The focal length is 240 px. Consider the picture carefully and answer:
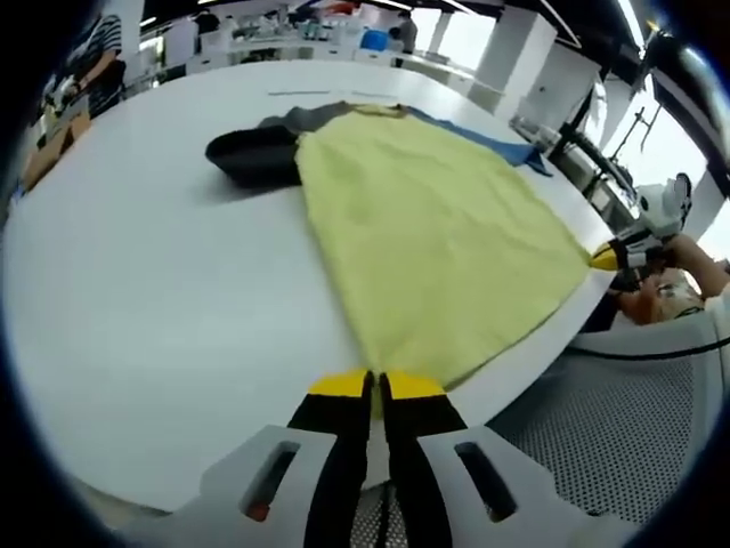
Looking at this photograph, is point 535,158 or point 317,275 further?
point 535,158

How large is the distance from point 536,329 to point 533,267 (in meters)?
0.071

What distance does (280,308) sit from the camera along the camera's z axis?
0.138 metres

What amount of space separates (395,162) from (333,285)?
0.166m

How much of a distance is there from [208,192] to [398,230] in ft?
0.592

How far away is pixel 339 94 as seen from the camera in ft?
1.354

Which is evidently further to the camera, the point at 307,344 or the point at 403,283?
the point at 403,283

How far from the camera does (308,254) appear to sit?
0.165m

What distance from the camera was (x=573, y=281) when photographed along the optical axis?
0.721 ft

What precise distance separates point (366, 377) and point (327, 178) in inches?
6.53

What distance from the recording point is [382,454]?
0.101m

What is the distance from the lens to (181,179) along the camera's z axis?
0.599 feet

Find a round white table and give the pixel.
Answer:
(160, 308)

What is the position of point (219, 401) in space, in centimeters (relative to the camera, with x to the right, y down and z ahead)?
(-8.5, 7.2, 9.7)

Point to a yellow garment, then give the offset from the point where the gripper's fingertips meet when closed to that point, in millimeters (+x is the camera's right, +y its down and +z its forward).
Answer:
(434, 228), offset (53, -85, 77)

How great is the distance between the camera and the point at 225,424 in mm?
91

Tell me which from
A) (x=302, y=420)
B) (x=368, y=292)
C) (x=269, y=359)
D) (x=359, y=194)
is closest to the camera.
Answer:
(x=302, y=420)

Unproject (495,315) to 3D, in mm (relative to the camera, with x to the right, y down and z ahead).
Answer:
(92, 35, 166)

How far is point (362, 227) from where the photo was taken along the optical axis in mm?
184
